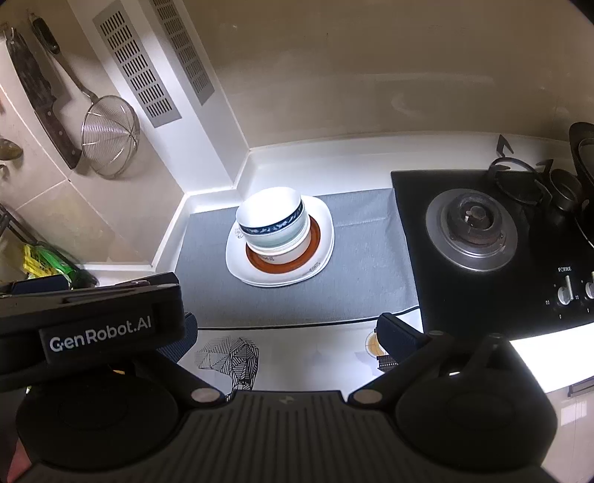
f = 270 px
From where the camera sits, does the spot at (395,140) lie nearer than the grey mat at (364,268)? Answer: no
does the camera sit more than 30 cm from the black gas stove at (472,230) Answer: yes
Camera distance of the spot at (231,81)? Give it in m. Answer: 0.549 m
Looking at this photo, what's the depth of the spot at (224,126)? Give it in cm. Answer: 59.3 cm
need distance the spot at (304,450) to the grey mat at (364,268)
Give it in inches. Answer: 18.1 in
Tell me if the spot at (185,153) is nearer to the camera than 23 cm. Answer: no
